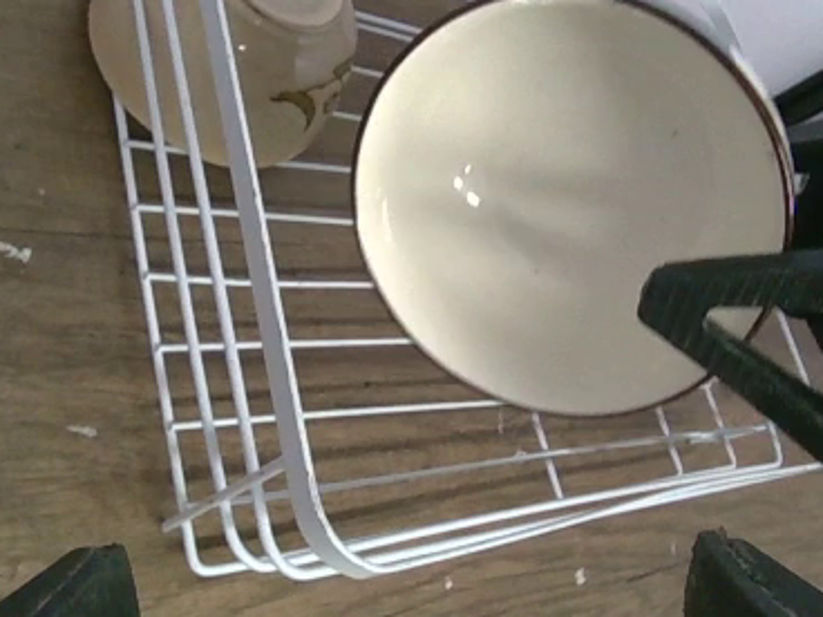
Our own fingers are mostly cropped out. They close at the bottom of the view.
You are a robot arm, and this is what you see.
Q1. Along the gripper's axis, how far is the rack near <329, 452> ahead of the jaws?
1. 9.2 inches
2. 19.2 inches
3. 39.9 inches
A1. 1

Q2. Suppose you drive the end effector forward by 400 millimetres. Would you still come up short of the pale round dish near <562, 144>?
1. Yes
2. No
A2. 2

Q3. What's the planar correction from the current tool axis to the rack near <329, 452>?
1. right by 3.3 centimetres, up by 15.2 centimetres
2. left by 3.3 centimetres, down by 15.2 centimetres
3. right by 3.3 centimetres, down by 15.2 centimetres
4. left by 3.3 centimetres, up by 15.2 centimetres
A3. 2

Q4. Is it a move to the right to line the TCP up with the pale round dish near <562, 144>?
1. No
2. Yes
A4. 2

